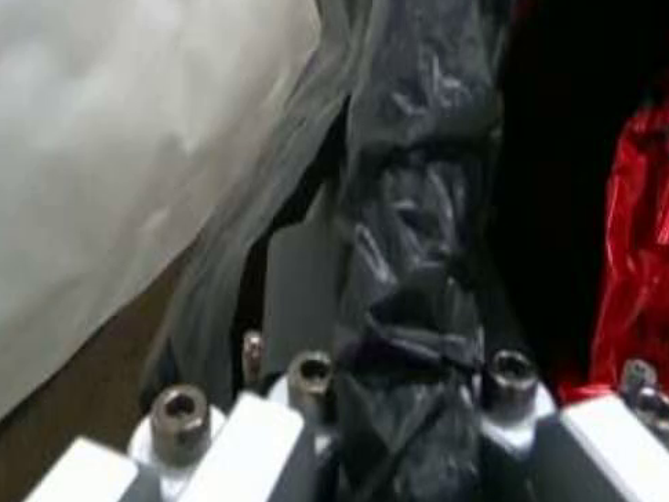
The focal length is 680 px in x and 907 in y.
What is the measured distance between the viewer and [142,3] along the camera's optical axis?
240 millimetres

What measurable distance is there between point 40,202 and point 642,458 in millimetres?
212

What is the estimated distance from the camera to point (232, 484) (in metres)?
0.077

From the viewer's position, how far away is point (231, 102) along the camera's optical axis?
318mm

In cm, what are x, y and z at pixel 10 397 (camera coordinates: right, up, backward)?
(-13.7, -4.6, -28.0)

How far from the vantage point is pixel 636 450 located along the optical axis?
81 millimetres

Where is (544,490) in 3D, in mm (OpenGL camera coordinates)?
(28, -24, -92)

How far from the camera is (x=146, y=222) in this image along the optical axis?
30.4cm

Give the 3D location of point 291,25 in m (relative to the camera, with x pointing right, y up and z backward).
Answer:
(-0.023, 0.087, -0.343)

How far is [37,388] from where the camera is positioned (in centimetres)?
29.9

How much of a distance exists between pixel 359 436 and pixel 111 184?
0.649 ft

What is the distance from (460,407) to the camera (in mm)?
98

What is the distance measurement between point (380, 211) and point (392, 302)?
11 millimetres

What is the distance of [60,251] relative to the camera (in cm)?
25.6

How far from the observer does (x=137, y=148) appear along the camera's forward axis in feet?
0.886

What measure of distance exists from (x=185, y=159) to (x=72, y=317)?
7.2cm
